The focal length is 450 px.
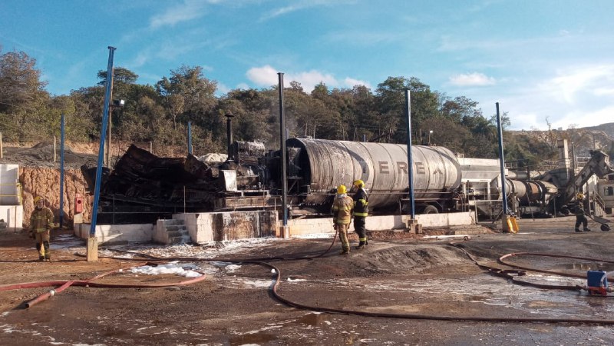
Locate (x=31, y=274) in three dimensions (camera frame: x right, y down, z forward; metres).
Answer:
(-5.35, 1.96, 8.78)

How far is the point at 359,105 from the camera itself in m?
52.5

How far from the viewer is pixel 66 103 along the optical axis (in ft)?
116

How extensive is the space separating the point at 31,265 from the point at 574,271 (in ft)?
37.8

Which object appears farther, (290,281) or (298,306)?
(290,281)

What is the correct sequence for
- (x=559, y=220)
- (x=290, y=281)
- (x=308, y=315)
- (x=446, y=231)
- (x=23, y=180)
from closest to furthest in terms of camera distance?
(x=308, y=315)
(x=290, y=281)
(x=446, y=231)
(x=23, y=180)
(x=559, y=220)

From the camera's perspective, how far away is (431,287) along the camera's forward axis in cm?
758

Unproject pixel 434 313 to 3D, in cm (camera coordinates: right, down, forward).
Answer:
(159, 175, 567)

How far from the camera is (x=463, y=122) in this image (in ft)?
187

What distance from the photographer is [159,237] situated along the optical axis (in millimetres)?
13188

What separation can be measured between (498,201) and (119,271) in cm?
1854

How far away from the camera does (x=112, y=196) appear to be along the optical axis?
1505cm

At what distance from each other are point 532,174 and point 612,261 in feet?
90.5

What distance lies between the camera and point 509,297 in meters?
6.62

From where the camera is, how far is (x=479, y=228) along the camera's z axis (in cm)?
1789

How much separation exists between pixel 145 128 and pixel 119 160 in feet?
77.8

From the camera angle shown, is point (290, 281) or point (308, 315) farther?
point (290, 281)

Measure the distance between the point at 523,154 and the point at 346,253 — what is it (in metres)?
49.5

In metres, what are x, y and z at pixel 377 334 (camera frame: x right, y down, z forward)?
(0.74, 1.71, 4.79)

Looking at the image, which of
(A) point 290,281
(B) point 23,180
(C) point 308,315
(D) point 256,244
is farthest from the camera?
(B) point 23,180

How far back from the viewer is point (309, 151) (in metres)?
16.0

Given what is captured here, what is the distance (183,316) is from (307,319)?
157cm
